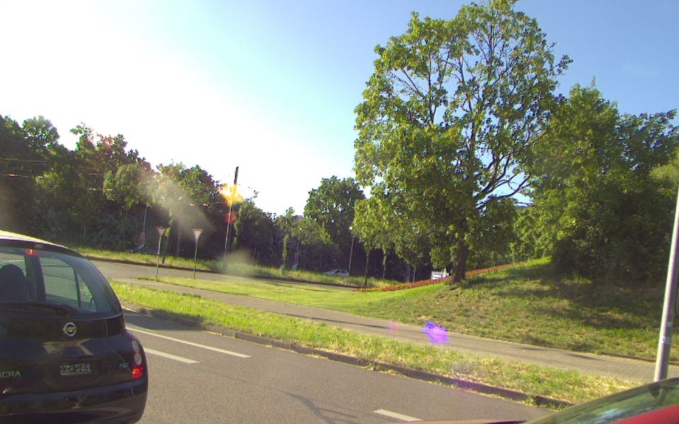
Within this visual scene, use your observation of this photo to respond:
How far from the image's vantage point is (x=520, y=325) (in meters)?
18.7

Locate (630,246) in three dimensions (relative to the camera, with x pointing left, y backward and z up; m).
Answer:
(-9.48, -20.12, -1.12)

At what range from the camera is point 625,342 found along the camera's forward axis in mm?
16202

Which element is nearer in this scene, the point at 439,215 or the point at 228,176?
the point at 439,215

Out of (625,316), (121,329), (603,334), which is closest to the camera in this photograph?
(121,329)

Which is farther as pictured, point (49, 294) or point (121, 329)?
point (121, 329)

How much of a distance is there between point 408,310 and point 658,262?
27.6ft

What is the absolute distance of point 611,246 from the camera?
20.5m

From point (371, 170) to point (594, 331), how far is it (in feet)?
29.6

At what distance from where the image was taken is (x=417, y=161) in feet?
65.7

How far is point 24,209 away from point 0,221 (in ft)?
9.62

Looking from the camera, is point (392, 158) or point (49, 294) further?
point (392, 158)

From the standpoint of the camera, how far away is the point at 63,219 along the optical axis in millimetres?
70085

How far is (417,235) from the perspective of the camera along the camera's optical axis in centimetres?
4209

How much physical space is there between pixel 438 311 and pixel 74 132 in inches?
2573

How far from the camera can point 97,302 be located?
4174 mm

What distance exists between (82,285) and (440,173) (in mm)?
19168

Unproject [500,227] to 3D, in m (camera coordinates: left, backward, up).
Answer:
(-5.51, -20.98, -0.56)

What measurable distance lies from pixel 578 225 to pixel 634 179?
2.89 m

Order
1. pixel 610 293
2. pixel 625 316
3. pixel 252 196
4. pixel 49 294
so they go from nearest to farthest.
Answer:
pixel 49 294
pixel 625 316
pixel 610 293
pixel 252 196

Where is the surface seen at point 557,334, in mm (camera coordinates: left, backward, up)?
(-6230, -17255, -3381)

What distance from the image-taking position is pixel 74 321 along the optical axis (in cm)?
379

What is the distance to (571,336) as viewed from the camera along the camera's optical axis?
17.0 meters
